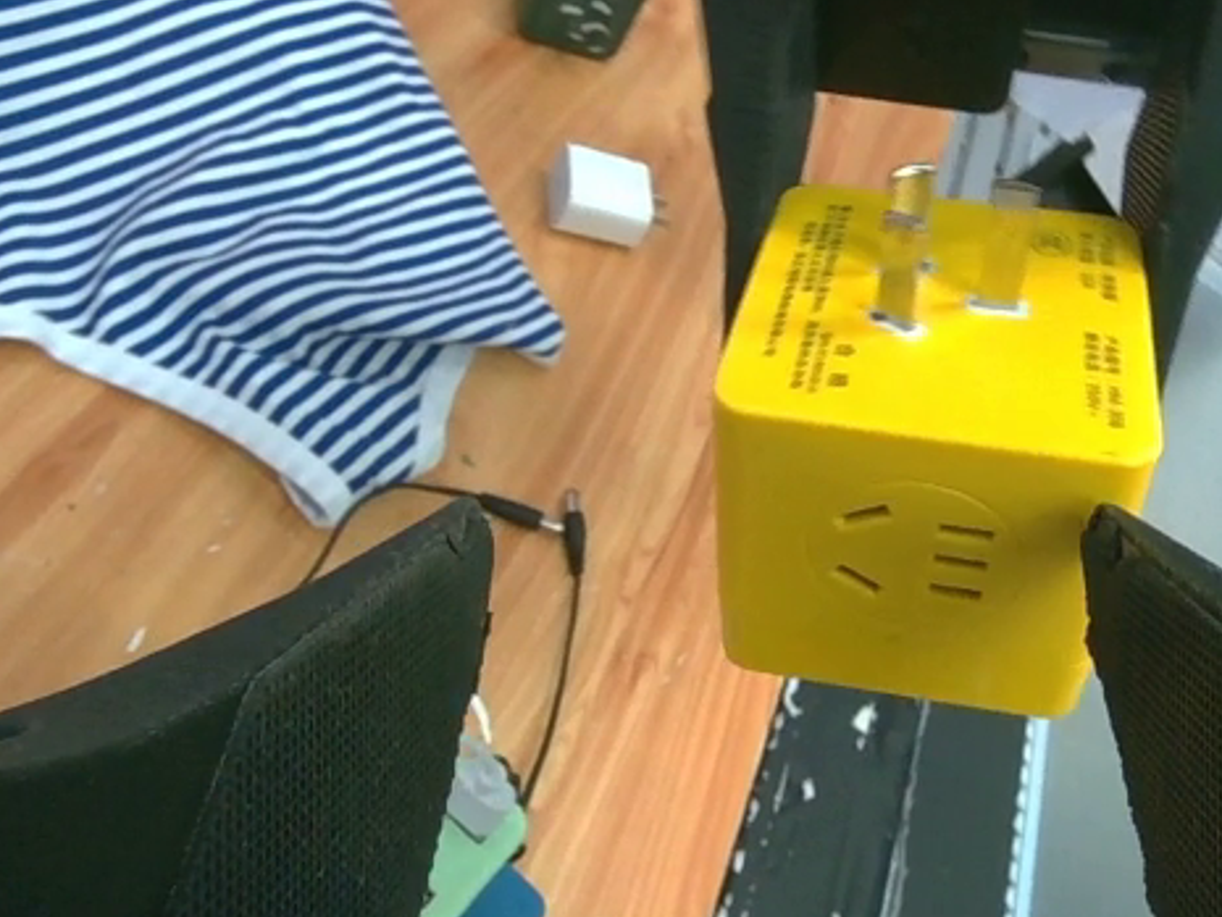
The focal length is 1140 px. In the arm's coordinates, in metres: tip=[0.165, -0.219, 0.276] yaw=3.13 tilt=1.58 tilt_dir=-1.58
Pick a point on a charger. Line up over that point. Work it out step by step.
Charger: at (939, 377)
Going straight down, the gripper lands at: (744, 546)
Gap right in the image ~ 0.015 m
Gap up in the image ~ 0.016 m
Image right, in the arm's axes = (cos(yaw), sin(yaw)) = (cos(3.13), sin(3.13)) = (-1.000, 0.012)
Image up, in the arm's axes = (-sin(yaw), cos(yaw)) = (-0.012, -1.000)
Move = gap right * image right + gap up * image up = 0.015 * (-1.000, 0.012) + 0.016 * (-0.012, -1.000) = (-0.015, -0.016) m
Goal = tip + move = (0.165, -0.219) + (-0.015, -0.016) = (0.150, -0.235) m
Distance to move = sqrt((-0.015)**2 + (-0.016)**2) = 0.022 m
Lined up before moving (within 0.02 m)? 0.022 >= 0.02, so no
